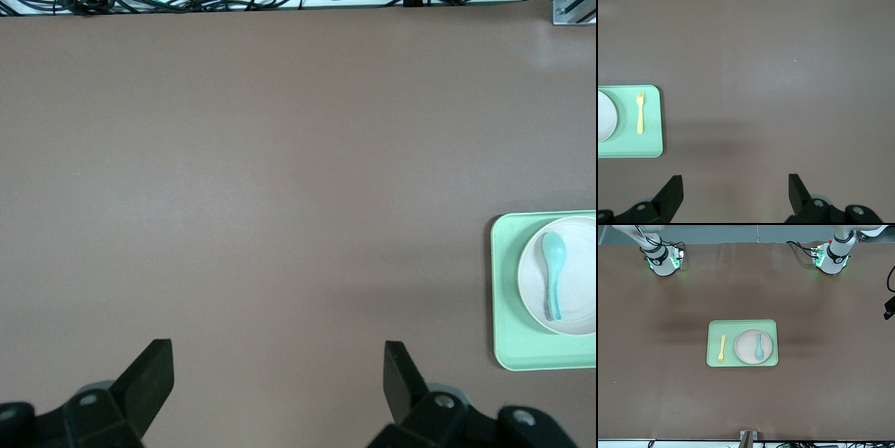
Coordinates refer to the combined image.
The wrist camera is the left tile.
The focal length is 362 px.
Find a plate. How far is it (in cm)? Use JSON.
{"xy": [577, 297], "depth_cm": 60.3}
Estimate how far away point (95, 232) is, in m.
0.61
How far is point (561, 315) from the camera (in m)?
0.60
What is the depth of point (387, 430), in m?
0.09
